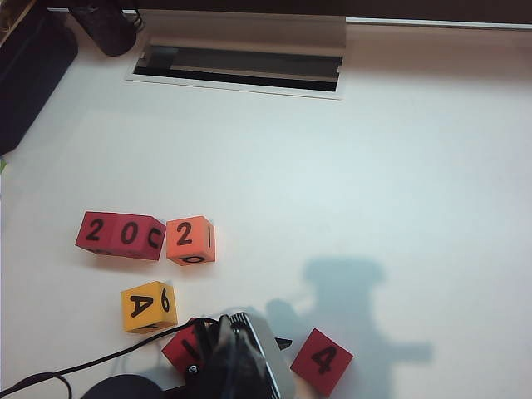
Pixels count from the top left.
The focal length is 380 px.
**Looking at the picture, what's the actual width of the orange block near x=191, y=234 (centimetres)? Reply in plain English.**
Looks like 6.2 cm.

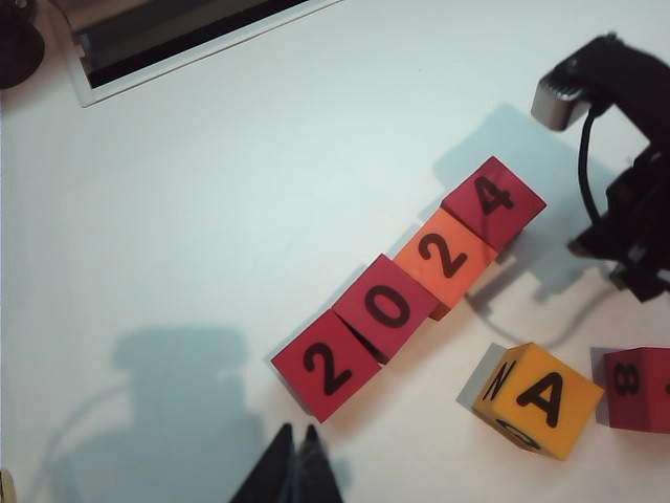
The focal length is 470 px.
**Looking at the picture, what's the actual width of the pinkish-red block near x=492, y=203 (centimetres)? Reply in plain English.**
Looks like 4.9 cm.

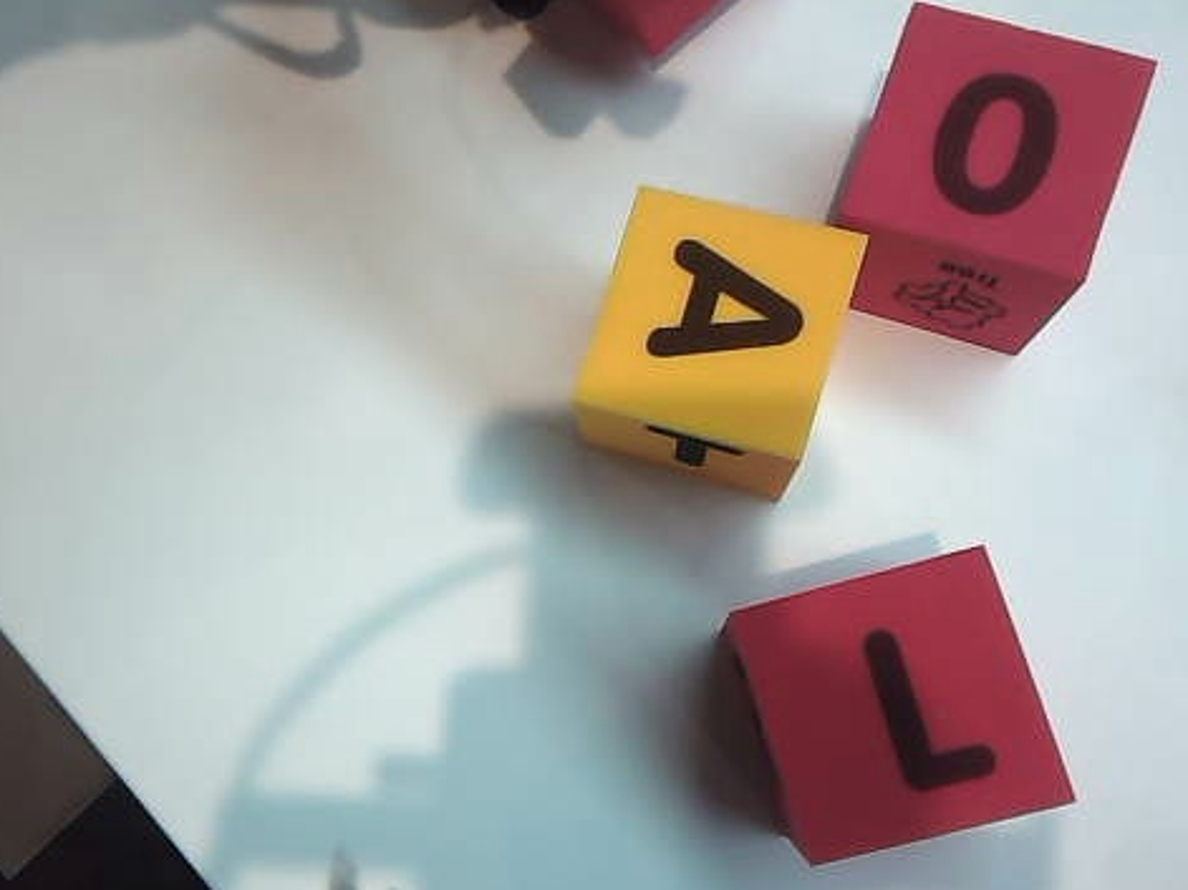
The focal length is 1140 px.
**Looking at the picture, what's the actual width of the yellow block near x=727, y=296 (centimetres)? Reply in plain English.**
Looks like 4.8 cm.

